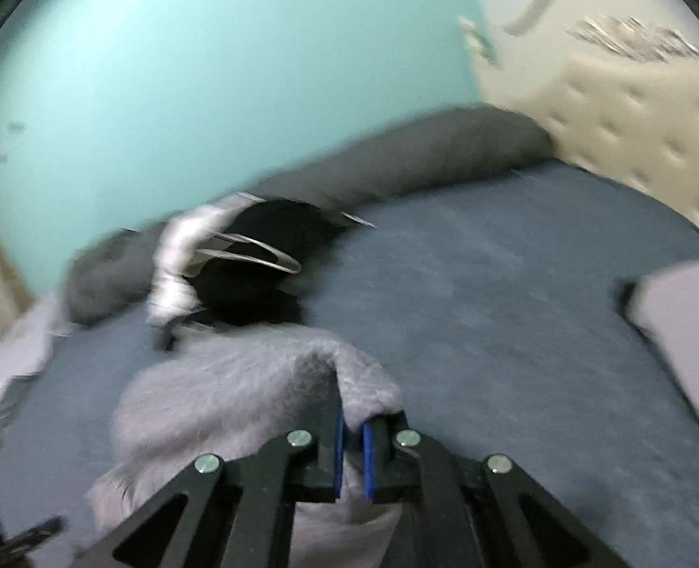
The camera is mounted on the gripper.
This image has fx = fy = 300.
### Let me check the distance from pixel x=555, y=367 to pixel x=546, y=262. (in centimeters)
21.4 centimeters

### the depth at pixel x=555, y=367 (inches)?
10.0 inches

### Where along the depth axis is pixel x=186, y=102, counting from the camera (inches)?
35.1 inches

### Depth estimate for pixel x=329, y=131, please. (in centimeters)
102.3 centimeters

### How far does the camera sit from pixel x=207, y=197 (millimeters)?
1081 millimeters

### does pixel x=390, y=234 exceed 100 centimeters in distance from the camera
No

